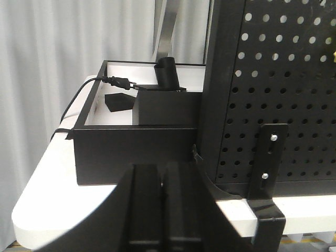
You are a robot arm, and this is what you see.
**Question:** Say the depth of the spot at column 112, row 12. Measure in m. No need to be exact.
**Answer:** 0.89 meters.

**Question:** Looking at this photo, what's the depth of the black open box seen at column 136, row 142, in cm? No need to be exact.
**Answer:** 29 centimeters.

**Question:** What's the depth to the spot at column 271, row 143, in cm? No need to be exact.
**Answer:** 27 centimeters.

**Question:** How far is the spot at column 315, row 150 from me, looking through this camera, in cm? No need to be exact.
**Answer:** 28 centimeters.

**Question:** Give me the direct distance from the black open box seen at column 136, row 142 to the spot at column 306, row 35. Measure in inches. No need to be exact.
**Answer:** 8 inches.

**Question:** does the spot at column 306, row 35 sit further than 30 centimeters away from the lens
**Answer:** No.

